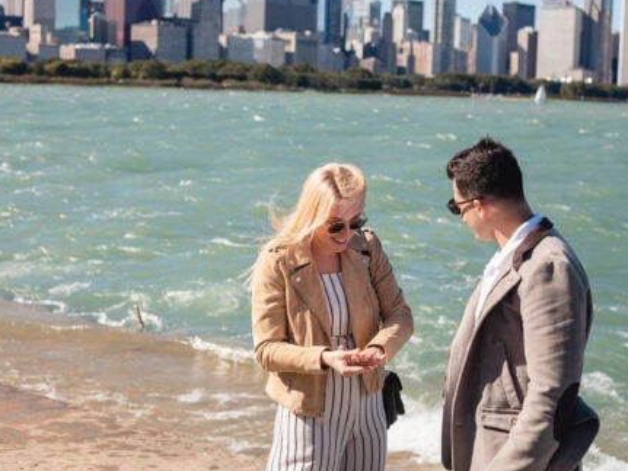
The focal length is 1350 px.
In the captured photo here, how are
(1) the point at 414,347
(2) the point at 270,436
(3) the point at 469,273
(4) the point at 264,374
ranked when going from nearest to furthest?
(2) the point at 270,436
(4) the point at 264,374
(1) the point at 414,347
(3) the point at 469,273

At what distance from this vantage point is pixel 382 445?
433 cm

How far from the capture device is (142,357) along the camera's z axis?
11.8 m

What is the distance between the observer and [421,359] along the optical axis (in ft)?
43.6

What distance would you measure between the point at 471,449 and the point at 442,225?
25.0 metres

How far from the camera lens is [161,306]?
16.2 m

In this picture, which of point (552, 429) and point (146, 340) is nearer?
point (552, 429)

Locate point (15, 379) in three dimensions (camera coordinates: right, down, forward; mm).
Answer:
(-2244, 1084, 10161)

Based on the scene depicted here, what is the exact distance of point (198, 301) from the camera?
16.8 meters

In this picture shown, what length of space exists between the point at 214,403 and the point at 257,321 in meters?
5.80

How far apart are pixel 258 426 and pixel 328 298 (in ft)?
16.8

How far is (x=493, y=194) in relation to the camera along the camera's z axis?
11.8 feet

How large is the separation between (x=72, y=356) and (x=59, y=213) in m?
15.9

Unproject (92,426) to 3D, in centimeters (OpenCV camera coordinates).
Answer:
(-114, 99, 699)

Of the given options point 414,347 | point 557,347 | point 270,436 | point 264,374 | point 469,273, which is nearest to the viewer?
point 557,347

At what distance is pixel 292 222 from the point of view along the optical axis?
4.22m

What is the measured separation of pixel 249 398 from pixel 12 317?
4373 millimetres

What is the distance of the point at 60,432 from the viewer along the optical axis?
22.6ft

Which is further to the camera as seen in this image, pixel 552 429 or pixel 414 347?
pixel 414 347

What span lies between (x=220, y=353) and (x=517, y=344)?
8.96 metres

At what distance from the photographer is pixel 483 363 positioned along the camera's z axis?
11.7ft

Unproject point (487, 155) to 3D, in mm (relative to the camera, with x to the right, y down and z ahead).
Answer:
(457, -211, 3573)

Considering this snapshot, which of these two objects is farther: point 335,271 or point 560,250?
point 335,271
